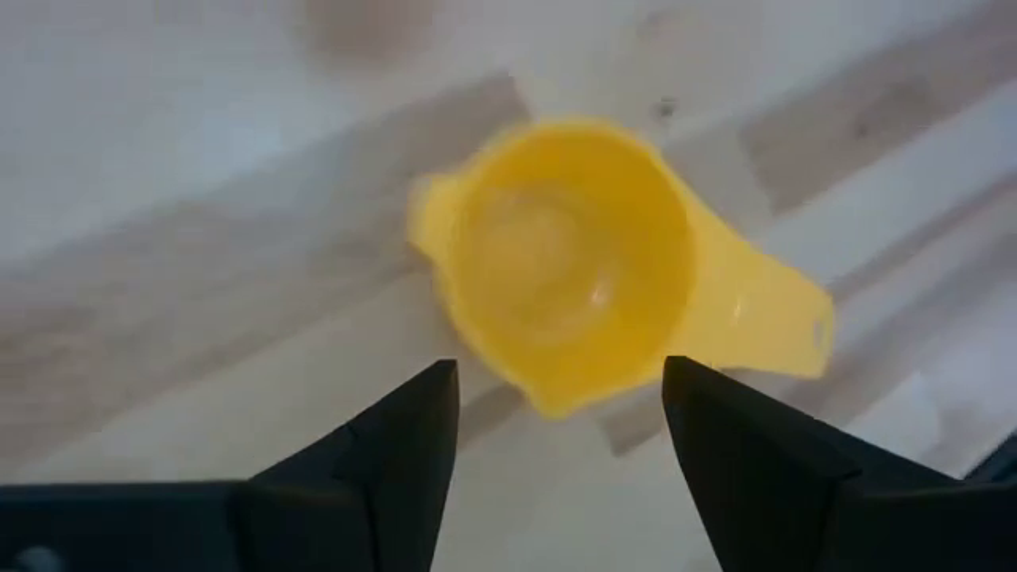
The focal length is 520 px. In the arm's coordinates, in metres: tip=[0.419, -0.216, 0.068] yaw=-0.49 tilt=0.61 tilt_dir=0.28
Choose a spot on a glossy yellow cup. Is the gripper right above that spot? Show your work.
Glossy yellow cup: at (568, 261)
Where the gripper would land: (512, 371)
Offset right in the image ≈ 0.031 m
Offset up in the image ≈ 0.031 m
Image right, in the arm's axes = (cos(yaw), sin(yaw)) = (cos(-0.49), sin(-0.49)) = (0.882, -0.471)
Image up, in the arm's axes = (-sin(yaw), cos(yaw)) = (0.471, 0.882)
Move = offset right × image right + offset up × image up = 0.031 × (0.882, -0.471) + 0.031 × (0.471, 0.882) = (0.042, 0.013) m
New position = tip + move = (0.419, -0.216) + (0.042, 0.013) = (0.461, -0.203) m
Distance to move = √(0.042² + 0.013²) = 0.044 m
Lined up (within 0.02 m)? 0.044 ≥ 0.02, so no
